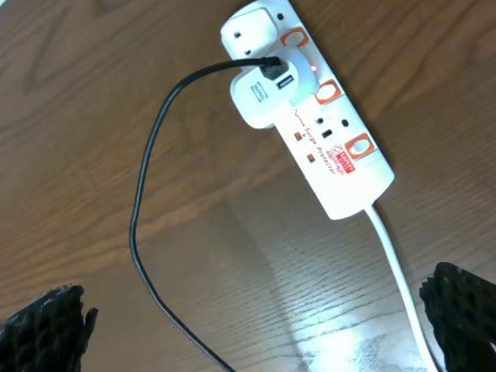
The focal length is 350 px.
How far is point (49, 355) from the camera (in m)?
0.083
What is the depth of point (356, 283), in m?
0.328
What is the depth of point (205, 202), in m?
0.368
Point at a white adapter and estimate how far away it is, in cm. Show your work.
Position in the image: (298, 101)
Opposite edges: (236, 13), (360, 210)
Span in pixels = sqrt((360 - 236)**2 + (210 - 13)**2) = 233 px
Real span ~ 20.4 cm
Distance from the camera = focal length * real span / span in pixels = 350 * 20.4 / 233 = 30.6 cm
